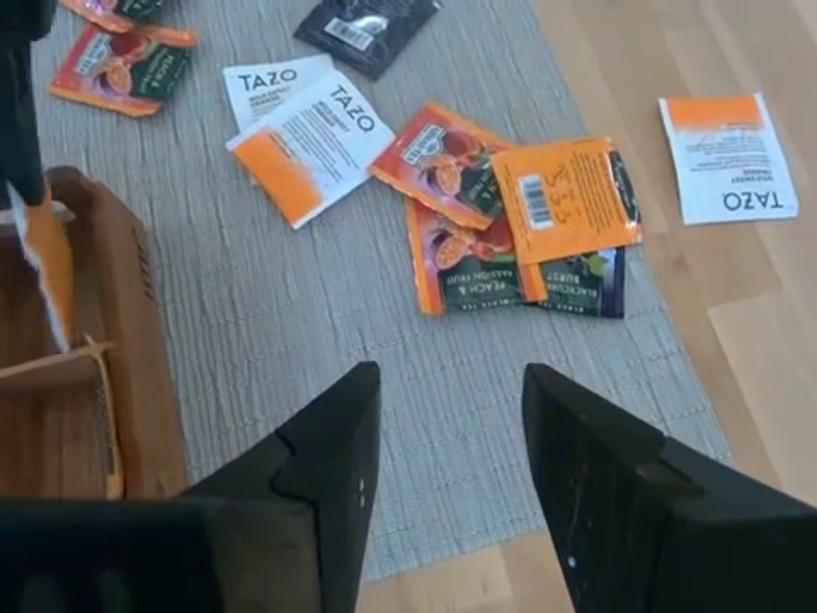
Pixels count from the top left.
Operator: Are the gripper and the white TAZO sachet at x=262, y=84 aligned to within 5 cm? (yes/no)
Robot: No
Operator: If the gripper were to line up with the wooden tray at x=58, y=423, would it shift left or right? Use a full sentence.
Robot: To line up with the wooden tray at x=58, y=423, the gripper must shift left.
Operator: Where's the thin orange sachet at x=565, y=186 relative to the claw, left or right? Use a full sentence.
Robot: To center on the thin orange sachet at x=565, y=186, the arm must translate right.
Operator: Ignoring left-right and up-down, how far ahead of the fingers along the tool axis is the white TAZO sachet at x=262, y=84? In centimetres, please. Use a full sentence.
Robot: The axial distance from the jaws to the white TAZO sachet at x=262, y=84 is 26 cm.
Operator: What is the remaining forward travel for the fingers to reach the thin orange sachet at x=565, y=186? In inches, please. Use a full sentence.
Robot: The approach-axis offset between the TCP and the thin orange sachet at x=565, y=186 is 8 in.
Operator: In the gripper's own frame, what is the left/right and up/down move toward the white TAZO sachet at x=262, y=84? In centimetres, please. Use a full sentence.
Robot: It's 10 cm to the left and 6 cm up in the gripper's frame.
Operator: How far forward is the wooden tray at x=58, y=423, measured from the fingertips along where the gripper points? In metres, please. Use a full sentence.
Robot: The forward offset of the wooden tray at x=58, y=423 from the gripper's fingertips along the gripper's pointing direction is 0.13 m.
